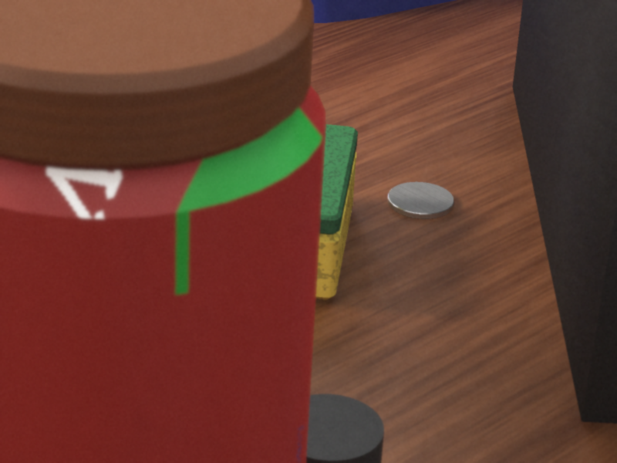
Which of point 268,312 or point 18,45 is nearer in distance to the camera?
point 18,45

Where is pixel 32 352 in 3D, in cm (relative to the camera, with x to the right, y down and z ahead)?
(-4.1, 1.8, 24.3)

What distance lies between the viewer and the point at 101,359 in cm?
24.2

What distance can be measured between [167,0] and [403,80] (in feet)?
1.127

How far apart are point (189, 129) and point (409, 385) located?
20.5 centimetres

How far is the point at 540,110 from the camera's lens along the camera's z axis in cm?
51.5

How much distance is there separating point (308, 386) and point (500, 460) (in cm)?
12.9

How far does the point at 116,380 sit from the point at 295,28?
59 mm

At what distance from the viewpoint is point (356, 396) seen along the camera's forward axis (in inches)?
16.48

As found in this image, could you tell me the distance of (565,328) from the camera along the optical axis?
0.445 m

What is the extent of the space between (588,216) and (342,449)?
106mm

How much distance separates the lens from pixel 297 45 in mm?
241

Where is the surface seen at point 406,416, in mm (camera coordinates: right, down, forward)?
(25, 46, 412)

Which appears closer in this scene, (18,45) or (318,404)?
(18,45)

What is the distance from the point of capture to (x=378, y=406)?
41.5cm

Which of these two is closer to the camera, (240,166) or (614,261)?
(240,166)

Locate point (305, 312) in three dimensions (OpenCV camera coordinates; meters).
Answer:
(-0.001, 0.013, 0.266)

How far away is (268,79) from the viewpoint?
0.237 m

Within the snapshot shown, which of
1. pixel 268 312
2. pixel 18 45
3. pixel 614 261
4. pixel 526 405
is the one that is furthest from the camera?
pixel 526 405

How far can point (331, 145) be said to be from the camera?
479 mm

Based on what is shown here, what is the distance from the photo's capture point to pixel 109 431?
0.817ft

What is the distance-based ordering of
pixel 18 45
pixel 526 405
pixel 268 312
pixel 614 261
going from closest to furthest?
pixel 18 45, pixel 268 312, pixel 614 261, pixel 526 405

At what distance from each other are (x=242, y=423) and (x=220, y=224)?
3.8 cm
